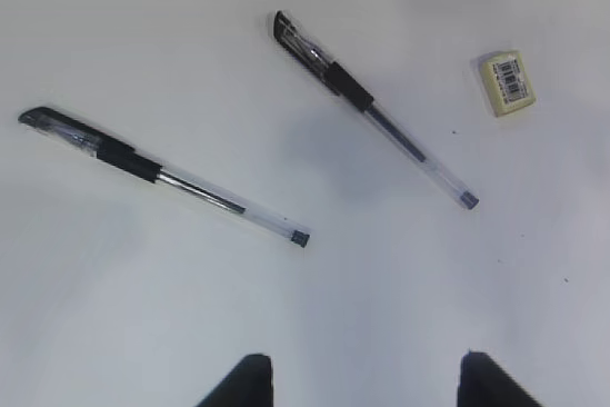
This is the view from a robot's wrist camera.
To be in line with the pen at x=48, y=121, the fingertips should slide 15.3 cm left.
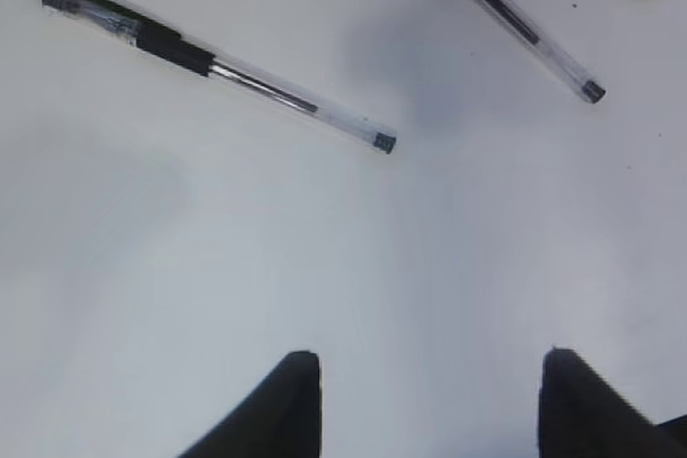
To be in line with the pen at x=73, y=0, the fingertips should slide 14.1 cm left.
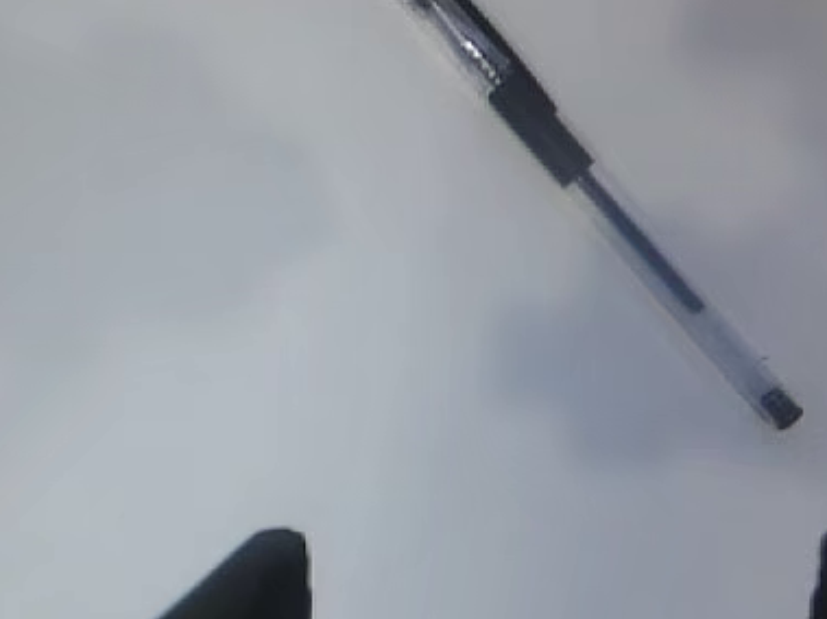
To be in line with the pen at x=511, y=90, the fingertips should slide 1.1 cm left.
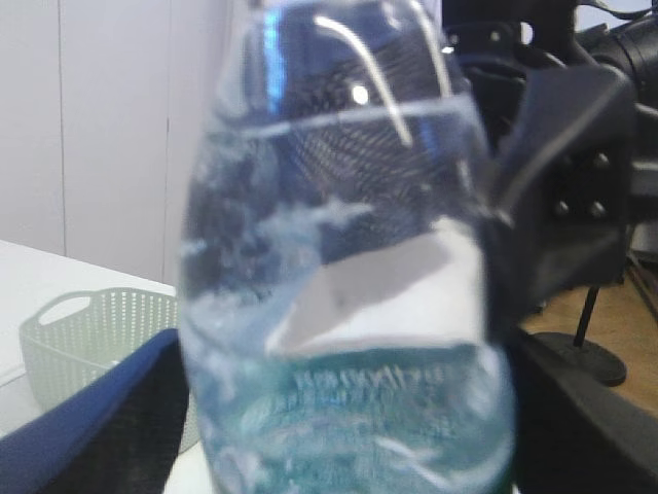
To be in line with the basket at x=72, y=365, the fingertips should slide 23.6 cm left.
